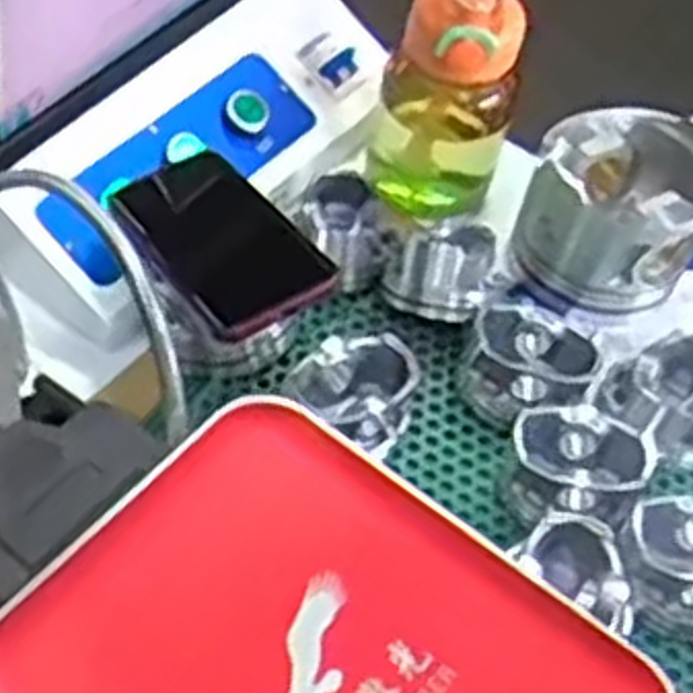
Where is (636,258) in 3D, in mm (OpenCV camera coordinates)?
(182, -56, 842)

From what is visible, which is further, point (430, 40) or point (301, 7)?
point (301, 7)

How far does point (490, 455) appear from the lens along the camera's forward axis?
30.31 inches

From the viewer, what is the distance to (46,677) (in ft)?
0.815

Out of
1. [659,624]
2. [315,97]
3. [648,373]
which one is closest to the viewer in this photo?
[659,624]

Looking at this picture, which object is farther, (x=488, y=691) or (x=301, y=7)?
(x=301, y=7)

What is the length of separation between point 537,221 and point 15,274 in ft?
1.100

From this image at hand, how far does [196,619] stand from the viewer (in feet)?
0.874

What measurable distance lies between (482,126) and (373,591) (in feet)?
2.212

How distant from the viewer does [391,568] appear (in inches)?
10.94

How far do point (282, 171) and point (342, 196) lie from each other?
2.92 inches

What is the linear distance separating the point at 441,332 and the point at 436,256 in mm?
63

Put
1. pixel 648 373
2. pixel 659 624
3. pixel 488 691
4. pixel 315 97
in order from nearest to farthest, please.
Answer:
pixel 488 691 < pixel 659 624 < pixel 648 373 < pixel 315 97

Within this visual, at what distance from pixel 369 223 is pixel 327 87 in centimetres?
14.7

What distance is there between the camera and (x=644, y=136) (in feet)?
2.909

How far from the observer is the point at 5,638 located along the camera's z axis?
252 mm

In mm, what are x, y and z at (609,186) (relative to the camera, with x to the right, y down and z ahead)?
(177, -108, 902)

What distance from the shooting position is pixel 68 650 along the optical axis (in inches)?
10.01

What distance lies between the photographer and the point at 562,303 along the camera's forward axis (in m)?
0.875

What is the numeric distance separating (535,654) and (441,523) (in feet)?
0.113

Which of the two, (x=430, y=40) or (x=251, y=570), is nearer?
(x=251, y=570)

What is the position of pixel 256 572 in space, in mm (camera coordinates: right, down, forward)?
(-19, 49, 277)

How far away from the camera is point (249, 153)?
0.890 m
